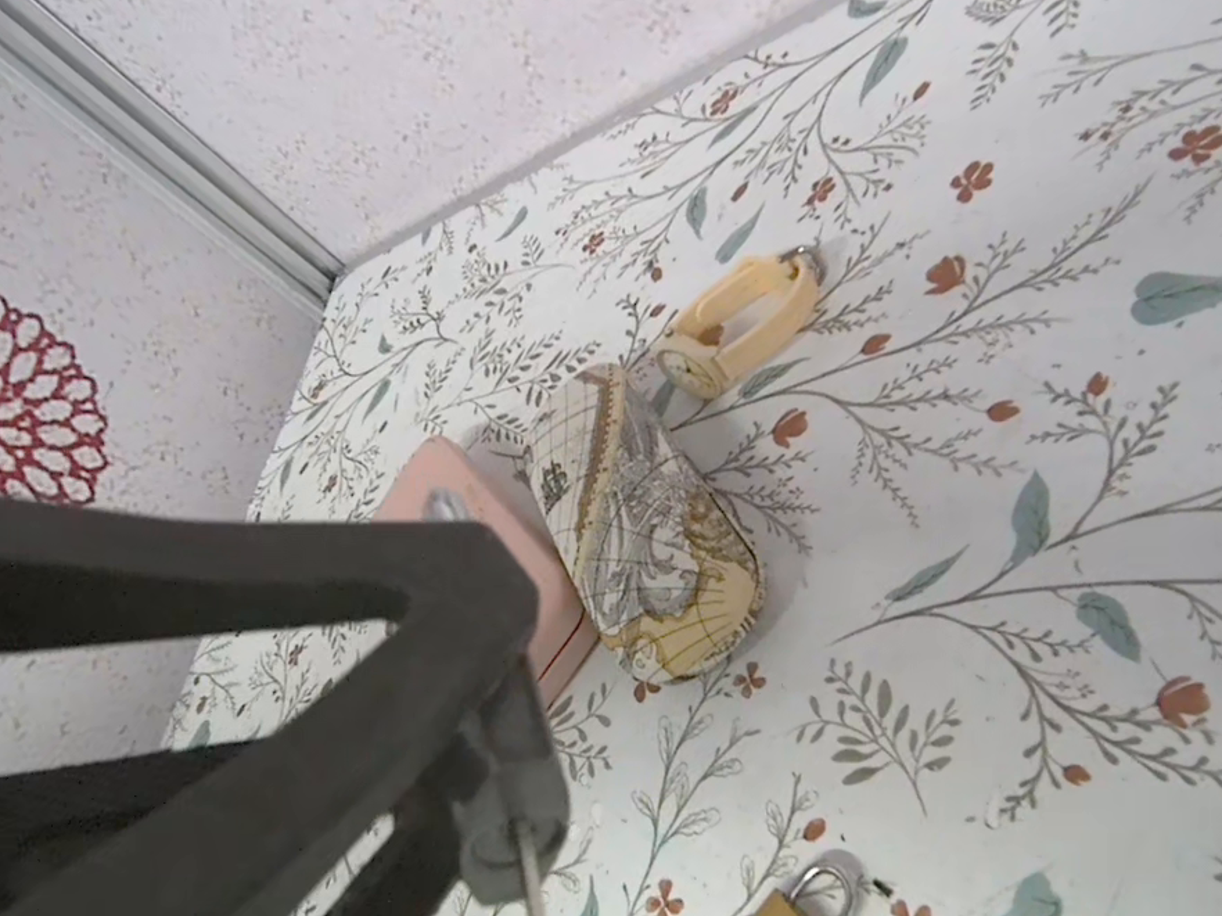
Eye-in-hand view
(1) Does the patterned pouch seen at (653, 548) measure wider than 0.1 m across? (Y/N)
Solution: N
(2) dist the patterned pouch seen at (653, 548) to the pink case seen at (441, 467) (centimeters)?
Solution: around 16 cm
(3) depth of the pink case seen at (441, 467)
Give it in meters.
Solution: around 0.46 m
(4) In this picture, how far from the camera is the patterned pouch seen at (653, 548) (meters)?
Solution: around 0.33 m
